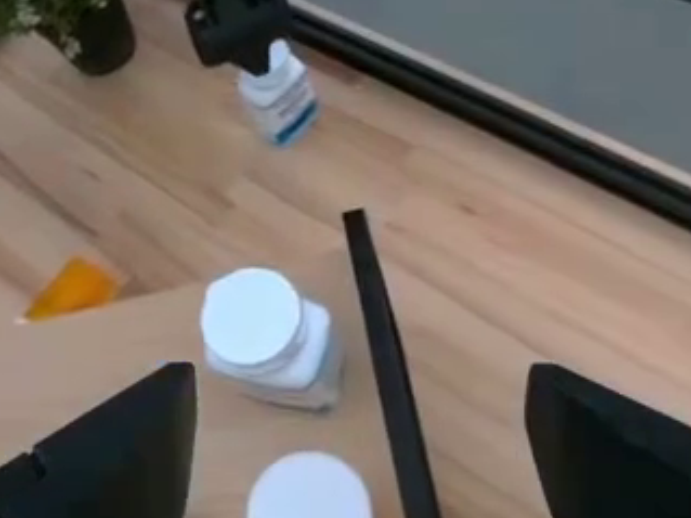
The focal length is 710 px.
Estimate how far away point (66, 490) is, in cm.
6.6
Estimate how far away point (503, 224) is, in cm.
51.3
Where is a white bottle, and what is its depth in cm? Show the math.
Position in the image: (267, 328)
Opposite edges: (204, 339), (334, 339)
Span in the image = 334 - 204 = 130 px
True span ≈ 5.3 cm
Distance = focal length × true span / span in the image = 710 × 5.3 / 130 = 28.9 cm
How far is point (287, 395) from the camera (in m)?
0.297
